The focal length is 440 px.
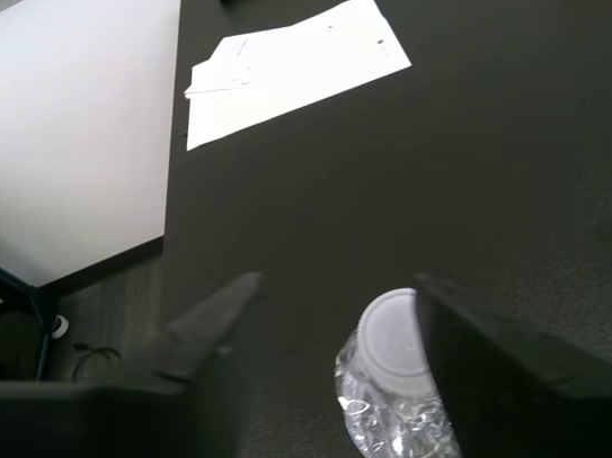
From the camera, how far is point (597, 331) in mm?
285

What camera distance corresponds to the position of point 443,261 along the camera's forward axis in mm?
352

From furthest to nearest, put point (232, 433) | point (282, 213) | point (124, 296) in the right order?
1. point (124, 296)
2. point (282, 213)
3. point (232, 433)

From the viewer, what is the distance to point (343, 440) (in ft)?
0.976

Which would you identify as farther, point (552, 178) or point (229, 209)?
point (229, 209)

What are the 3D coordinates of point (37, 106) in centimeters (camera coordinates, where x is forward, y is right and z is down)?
(119.1, -74.8, -34.3)

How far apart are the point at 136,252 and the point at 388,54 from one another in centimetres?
140.3

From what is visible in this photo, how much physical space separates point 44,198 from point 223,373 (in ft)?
5.249

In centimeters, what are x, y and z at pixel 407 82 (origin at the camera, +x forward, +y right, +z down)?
(50.3, 11.6, -16.9)

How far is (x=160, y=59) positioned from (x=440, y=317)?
4.096 ft

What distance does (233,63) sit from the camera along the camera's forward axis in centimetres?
67.3

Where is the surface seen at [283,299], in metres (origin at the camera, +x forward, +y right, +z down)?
(0.381, -0.020, 0.061)

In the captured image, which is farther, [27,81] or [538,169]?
[27,81]

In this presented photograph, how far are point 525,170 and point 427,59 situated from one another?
21.1cm

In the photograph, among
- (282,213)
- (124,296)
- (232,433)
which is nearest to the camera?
(232,433)

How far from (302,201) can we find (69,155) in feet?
3.792

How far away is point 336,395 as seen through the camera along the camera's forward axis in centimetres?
31.6

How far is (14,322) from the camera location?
170.6cm

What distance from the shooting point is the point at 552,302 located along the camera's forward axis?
12.04 inches

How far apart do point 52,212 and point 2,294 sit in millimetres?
458

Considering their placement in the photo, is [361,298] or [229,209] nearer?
[361,298]

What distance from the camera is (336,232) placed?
40.5 centimetres

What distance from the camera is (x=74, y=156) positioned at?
1331 mm
